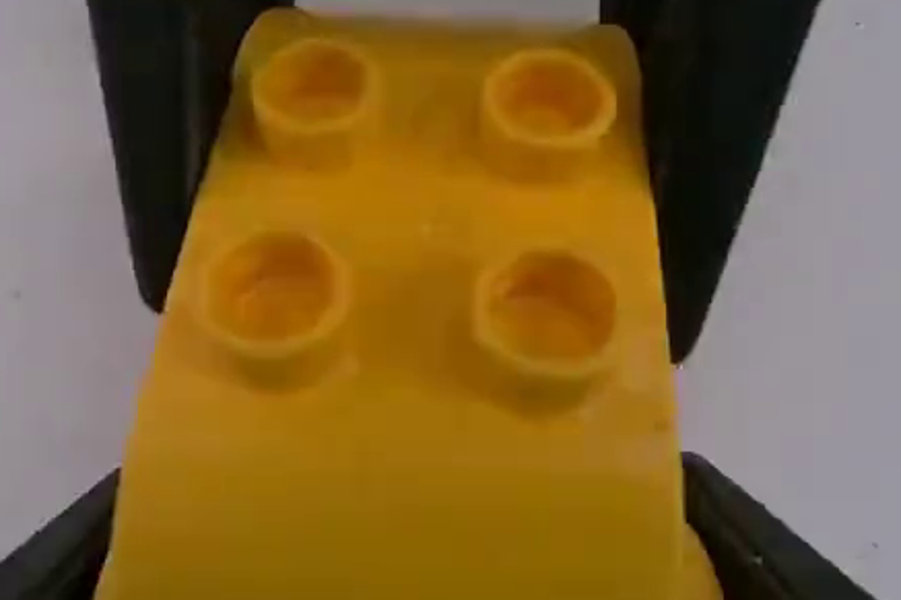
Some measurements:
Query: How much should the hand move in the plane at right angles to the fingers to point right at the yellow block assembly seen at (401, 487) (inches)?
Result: left by 0.0; up by 1.4
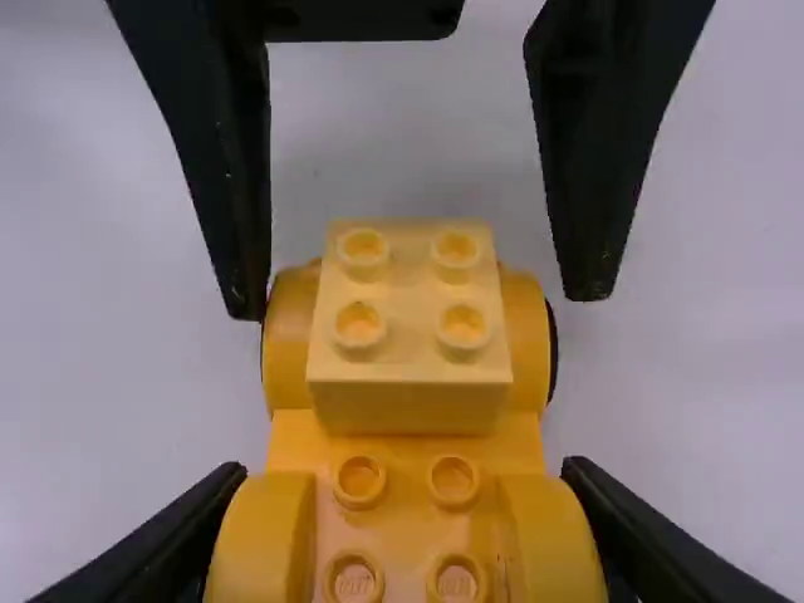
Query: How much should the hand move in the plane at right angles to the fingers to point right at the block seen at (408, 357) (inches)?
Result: right by 0.0; up by 1.2
